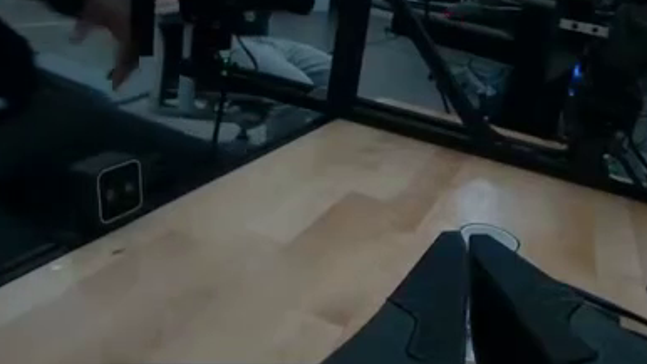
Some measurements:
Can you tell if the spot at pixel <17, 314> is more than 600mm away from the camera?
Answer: Nope
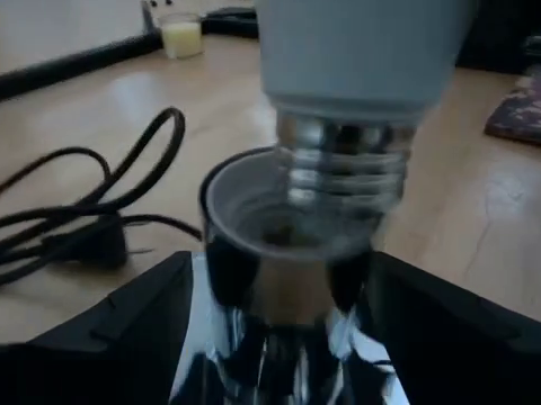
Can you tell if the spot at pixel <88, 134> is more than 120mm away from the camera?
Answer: Yep
